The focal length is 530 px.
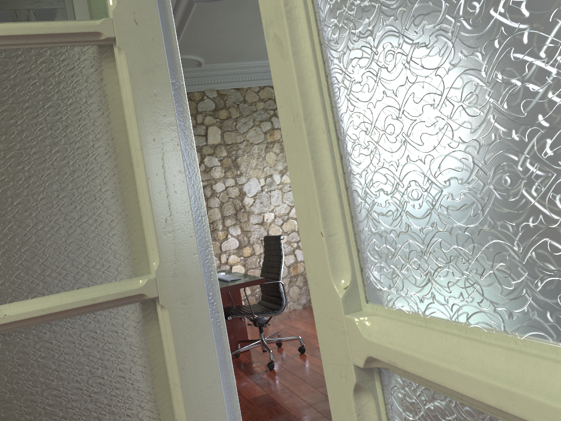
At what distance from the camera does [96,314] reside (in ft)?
2.78

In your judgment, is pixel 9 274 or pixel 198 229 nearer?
pixel 9 274

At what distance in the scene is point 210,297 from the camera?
2.98ft

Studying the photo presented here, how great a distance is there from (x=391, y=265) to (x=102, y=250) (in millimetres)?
654

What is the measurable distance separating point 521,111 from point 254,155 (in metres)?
6.27

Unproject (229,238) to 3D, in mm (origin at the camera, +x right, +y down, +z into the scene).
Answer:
(-596, 324, 6248)

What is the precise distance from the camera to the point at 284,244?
6.49 m

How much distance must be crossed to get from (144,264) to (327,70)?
2.05 feet

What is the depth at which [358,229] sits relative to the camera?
33cm

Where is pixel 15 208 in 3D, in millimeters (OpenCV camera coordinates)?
(-406, -4, 817)

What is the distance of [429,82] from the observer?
24 cm

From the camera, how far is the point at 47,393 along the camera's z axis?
0.82 metres

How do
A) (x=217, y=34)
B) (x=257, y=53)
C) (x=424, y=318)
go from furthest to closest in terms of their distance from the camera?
(x=257, y=53) → (x=217, y=34) → (x=424, y=318)

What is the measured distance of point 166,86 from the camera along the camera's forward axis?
887 millimetres

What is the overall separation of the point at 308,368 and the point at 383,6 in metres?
4.06

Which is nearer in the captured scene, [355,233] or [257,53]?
[355,233]

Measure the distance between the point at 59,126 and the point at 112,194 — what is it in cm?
14

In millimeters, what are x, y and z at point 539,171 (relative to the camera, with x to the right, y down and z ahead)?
(96, -14, 193)

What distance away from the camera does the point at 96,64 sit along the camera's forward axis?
2.85 feet

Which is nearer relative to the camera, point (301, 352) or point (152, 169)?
point (152, 169)

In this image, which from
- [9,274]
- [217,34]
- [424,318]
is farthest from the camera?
[217,34]

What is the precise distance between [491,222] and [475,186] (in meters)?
0.02

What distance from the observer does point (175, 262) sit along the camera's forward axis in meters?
0.88
